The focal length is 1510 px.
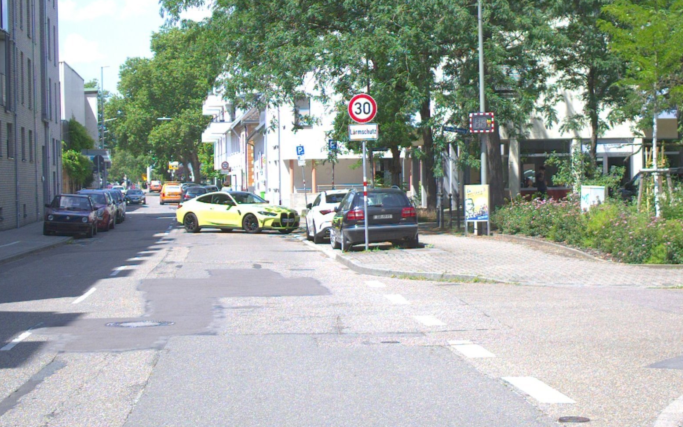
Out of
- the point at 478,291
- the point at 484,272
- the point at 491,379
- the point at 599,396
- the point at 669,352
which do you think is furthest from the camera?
the point at 484,272

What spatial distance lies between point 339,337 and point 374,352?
1.52 metres

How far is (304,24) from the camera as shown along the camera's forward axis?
4331 cm

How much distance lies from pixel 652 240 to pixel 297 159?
175ft

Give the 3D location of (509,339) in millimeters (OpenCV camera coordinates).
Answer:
(1656, 1238, 14870)

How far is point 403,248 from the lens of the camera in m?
31.5

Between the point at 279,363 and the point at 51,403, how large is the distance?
276 cm

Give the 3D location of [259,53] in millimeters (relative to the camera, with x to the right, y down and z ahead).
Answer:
(-2595, -5012, 47479)

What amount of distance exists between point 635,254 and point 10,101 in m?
30.0

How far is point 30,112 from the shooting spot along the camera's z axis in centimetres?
5513

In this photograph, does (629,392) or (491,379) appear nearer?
(629,392)

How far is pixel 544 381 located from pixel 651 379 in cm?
89

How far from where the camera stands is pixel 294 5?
43.7m

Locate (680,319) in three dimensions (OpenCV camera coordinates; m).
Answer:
(3.78, 1.17, 16.84)

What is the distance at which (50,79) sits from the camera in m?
62.8

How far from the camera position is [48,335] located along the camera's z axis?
15.9 metres

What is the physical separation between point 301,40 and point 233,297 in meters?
23.6

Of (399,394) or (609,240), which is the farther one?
(609,240)

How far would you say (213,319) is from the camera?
17047 mm

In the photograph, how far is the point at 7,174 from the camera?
5019 cm

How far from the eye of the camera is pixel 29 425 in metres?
9.87

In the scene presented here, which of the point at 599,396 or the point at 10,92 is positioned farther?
the point at 10,92

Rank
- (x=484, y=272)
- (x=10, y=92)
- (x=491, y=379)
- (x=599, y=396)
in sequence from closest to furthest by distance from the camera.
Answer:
(x=599, y=396) < (x=491, y=379) < (x=484, y=272) < (x=10, y=92)
